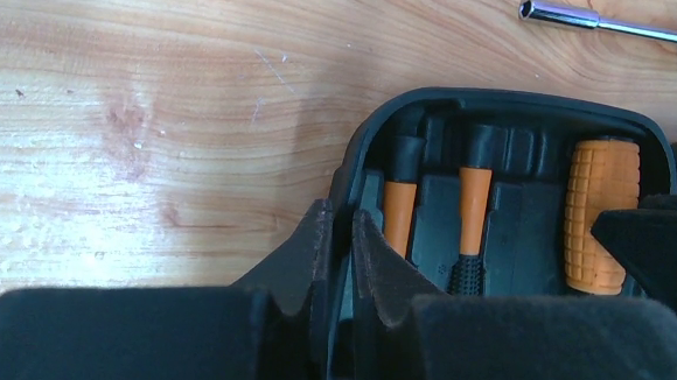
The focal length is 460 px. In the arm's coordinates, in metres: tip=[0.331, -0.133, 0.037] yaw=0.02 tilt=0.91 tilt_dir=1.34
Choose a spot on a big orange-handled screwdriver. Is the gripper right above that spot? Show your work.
Big orange-handled screwdriver: at (466, 281)
Spot straight below the gripper: (322, 208)
Gap right in the picture ≈ 0.047 m
Gap up in the picture ≈ -0.025 m
Picture right, in the arm's axes = (cos(yaw), sin(yaw)) = (cos(0.02), sin(0.02)) = (1.000, 0.020)
Picture up, in the arm's axes = (-sin(yaw), cos(yaw)) = (-0.020, 1.000)
Move = gap right × picture right + gap up × picture up = 0.047 × (1.000, 0.020) + (-0.025) × (-0.020, 1.000) = (0.048, -0.024) m
Target = tip + move = (0.331, -0.133) + (0.048, -0.024) = (0.379, -0.157) m
Distance to move = √(0.048² + (-0.024)²) = 0.054 m
Lined up (within 0.02 m)? 0.054 ≥ 0.02, so no
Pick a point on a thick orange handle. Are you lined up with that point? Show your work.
Thick orange handle: at (398, 194)
Spot straight below the gripper: (322, 208)
Gap right in the picture ≈ 0.019 m
Gap up in the picture ≈ 0.008 m
Picture right, in the arm's axes = (cos(yaw), sin(yaw)) = (cos(0.02), sin(0.02)) = (1.000, 0.020)
Picture up, in the arm's axes = (-sin(yaw), cos(yaw)) = (-0.020, 1.000)
Move = gap right × picture right + gap up × picture up = 0.019 × (1.000, 0.020) + 0.008 × (-0.020, 1.000) = (0.019, 0.008) m
Target = tip + move = (0.331, -0.133) + (0.019, 0.008) = (0.350, -0.125) m
Distance to move = √(0.019² + 0.008²) = 0.021 m
Lined up (within 0.02 m)? 0.021 ≥ 0.02, so no
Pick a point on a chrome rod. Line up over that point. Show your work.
Chrome rod: at (532, 9)
Spot straight below the gripper: (322, 208)
Gap right in the picture ≈ 0.086 m
Gap up in the picture ≈ 0.082 m
Picture right, in the arm's axes = (cos(yaw), sin(yaw)) = (cos(0.02), sin(0.02)) = (1.000, 0.020)
Picture up, in the arm's axes = (-sin(yaw), cos(yaw)) = (-0.020, 1.000)
Move = gap right × picture right + gap up × picture up = 0.086 × (1.000, 0.020) + 0.082 × (-0.020, 1.000) = (0.084, 0.084) m
Target = tip + move = (0.331, -0.133) + (0.084, 0.084) = (0.415, -0.049) m
Distance to move = √(0.084² + 0.084²) = 0.119 m
Lined up already (within 0.02 m)? 0.119 ≥ 0.02, so no
